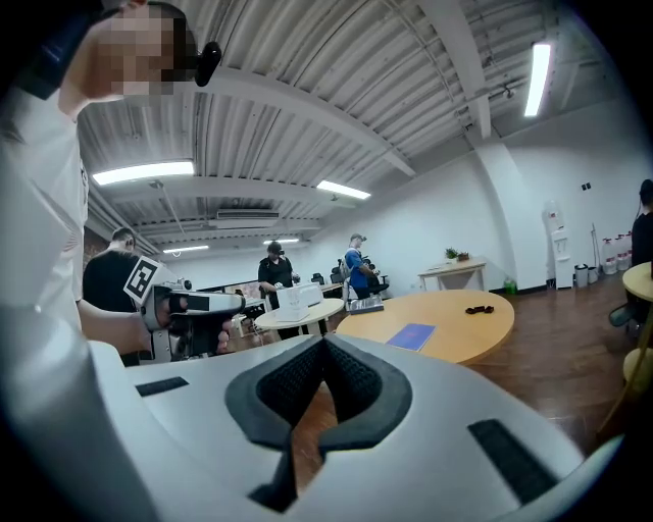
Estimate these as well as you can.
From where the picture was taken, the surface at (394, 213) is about 131.4 in away.
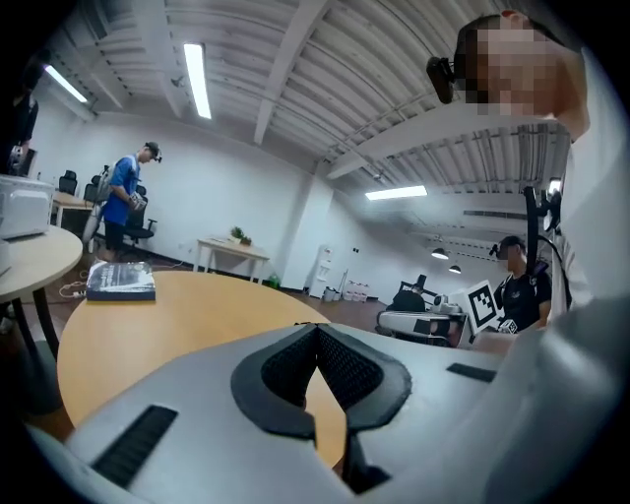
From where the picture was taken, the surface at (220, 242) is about 75.5 in away.
